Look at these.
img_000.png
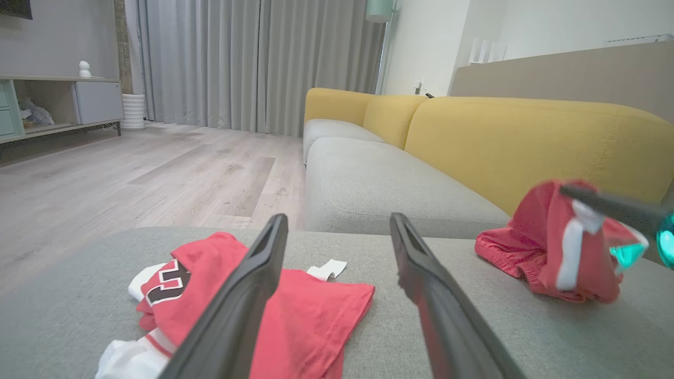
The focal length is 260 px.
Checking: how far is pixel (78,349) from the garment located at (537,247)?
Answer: The distance is about 0.50 meters.
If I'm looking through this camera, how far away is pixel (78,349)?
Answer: The depth is 0.19 meters.
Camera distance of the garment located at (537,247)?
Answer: Approximately 0.34 meters.
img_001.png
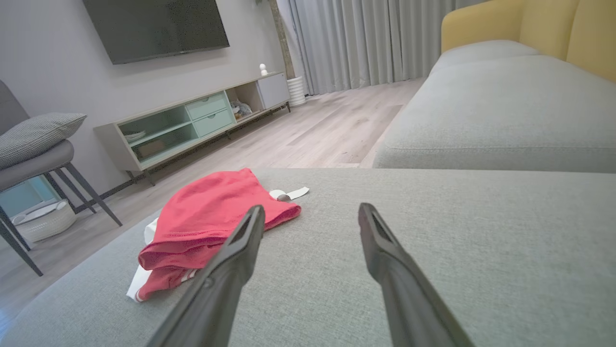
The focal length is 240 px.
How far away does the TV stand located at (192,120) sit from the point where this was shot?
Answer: 1.98 meters.
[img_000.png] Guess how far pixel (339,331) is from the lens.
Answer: I'd say 0.22 meters.
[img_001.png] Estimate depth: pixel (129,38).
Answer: Somewhere near 1.73 meters.
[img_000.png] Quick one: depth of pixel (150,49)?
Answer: Somewhere near 2.94 meters.
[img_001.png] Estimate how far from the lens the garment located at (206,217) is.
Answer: The depth is 0.29 meters.
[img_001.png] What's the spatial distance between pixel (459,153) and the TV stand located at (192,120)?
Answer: That's roughly 2.05 meters.
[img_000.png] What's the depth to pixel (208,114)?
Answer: It's 3.29 meters away.
